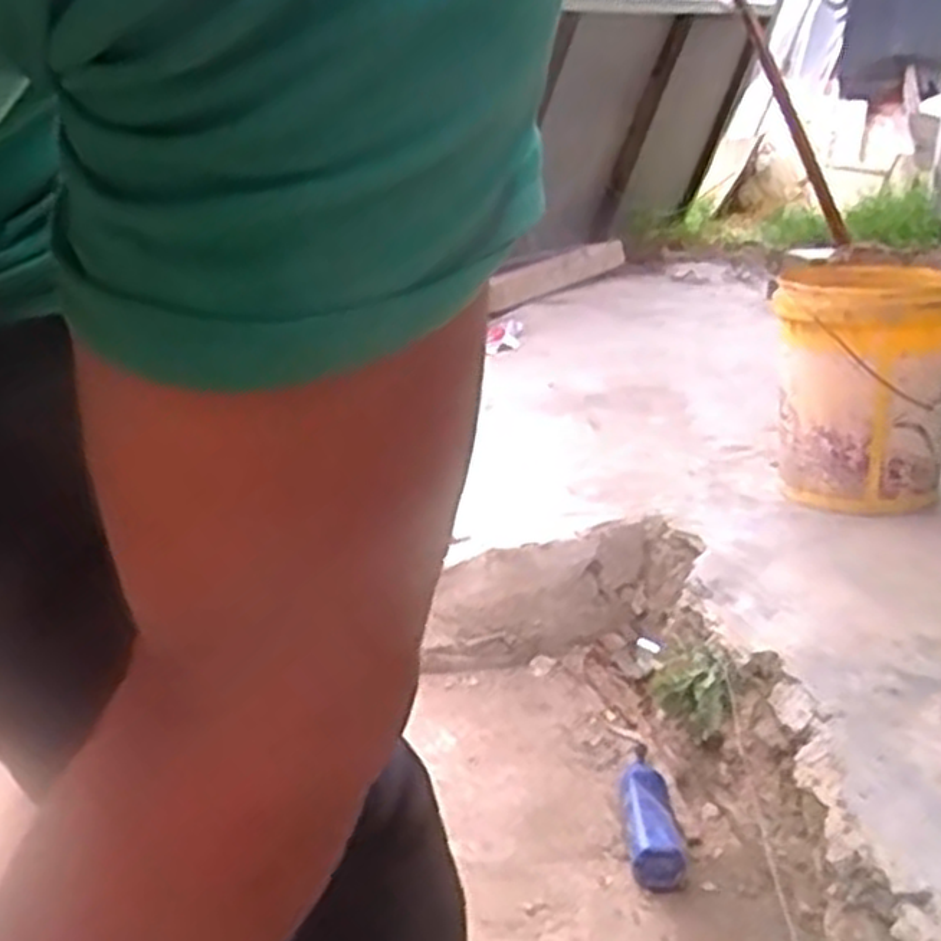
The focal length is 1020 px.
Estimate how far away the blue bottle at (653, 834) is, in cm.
124.0
